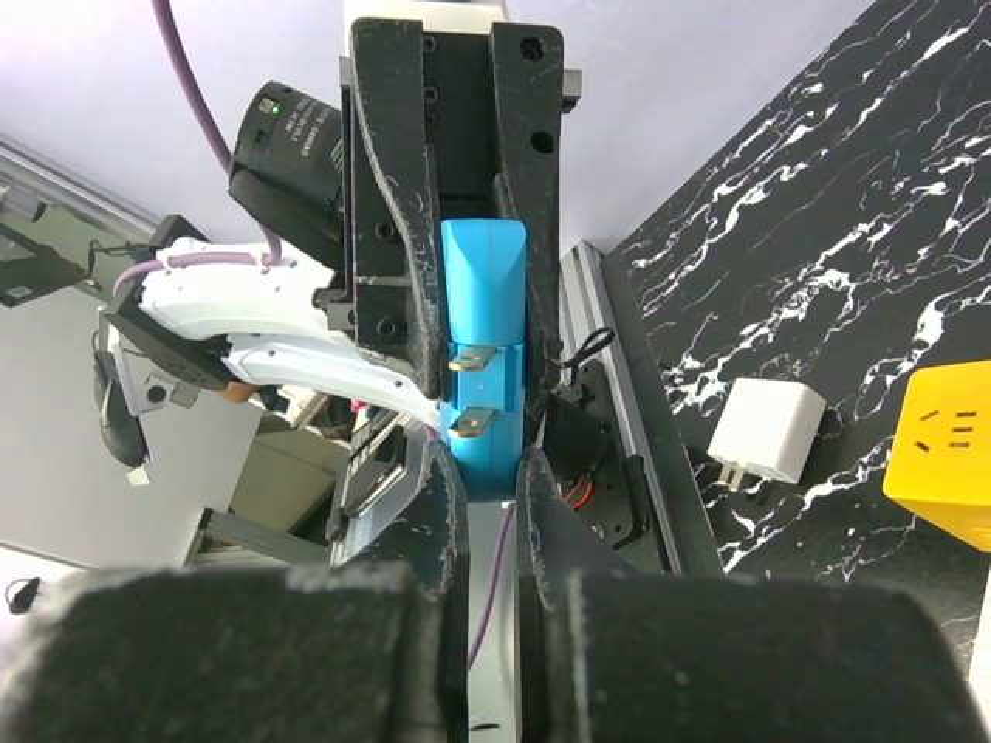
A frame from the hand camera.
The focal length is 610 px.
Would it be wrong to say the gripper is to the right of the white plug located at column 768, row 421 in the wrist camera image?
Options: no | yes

yes

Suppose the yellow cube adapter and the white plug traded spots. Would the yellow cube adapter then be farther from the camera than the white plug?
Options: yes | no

yes

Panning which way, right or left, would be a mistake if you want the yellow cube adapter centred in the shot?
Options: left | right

left

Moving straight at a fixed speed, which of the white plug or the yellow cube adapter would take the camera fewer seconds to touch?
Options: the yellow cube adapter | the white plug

the yellow cube adapter

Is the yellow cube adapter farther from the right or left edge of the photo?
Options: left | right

left

